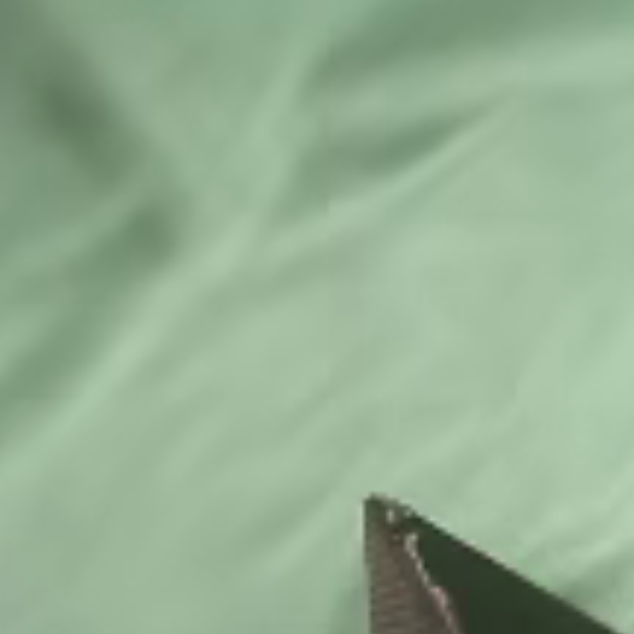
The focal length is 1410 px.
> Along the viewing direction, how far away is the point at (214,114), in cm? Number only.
23.3
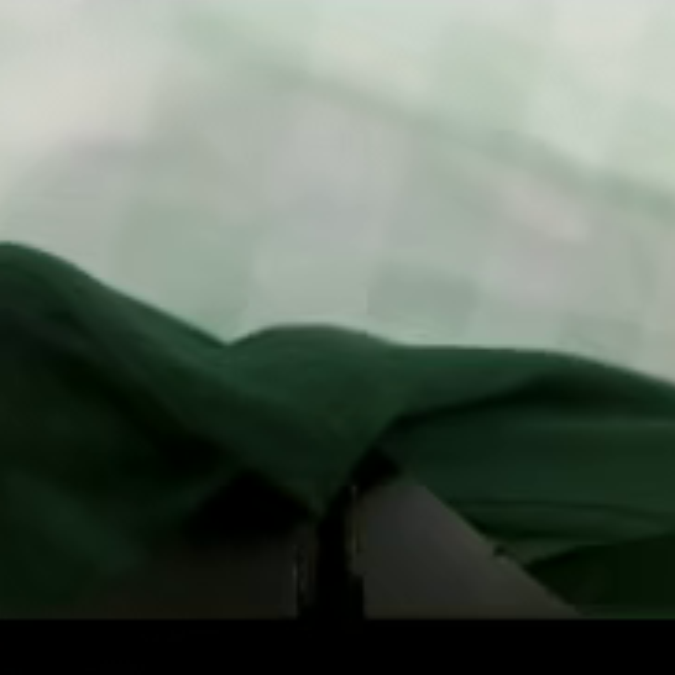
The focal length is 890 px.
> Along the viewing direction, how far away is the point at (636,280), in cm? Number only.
27.7
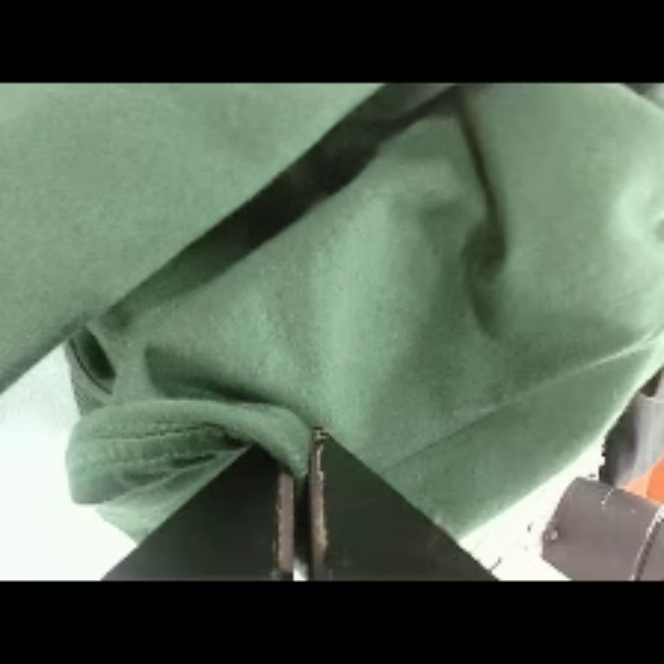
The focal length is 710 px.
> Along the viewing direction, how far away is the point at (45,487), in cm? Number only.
20.7
